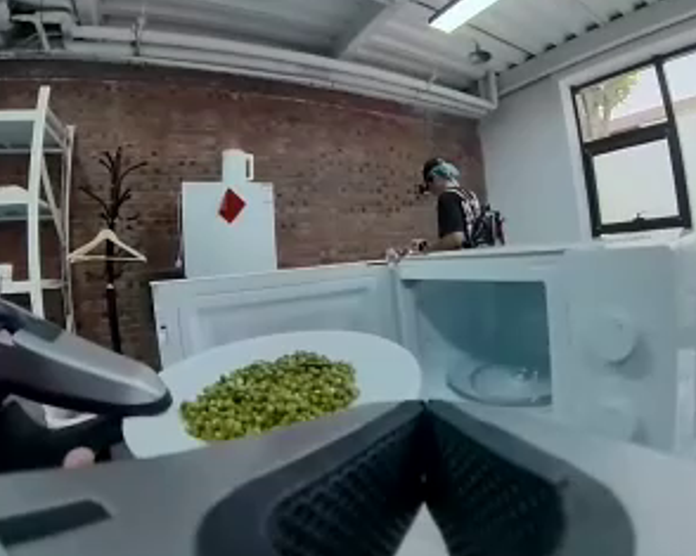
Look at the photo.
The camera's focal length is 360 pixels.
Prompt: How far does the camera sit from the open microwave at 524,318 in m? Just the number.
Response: 0.62

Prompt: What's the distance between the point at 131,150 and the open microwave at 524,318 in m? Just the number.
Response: 2.71

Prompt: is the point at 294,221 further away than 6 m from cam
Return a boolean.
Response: False

